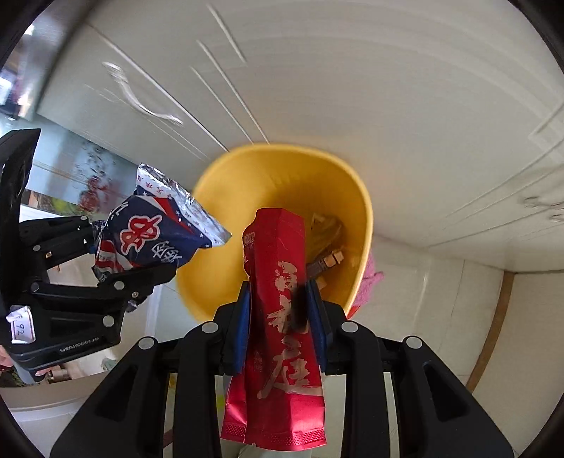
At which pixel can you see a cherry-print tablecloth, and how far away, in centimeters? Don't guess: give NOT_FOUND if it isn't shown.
NOT_FOUND
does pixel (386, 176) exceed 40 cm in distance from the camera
no
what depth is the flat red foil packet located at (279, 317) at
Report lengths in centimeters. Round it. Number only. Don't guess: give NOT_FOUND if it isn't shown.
10
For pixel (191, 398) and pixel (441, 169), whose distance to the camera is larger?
pixel (441, 169)
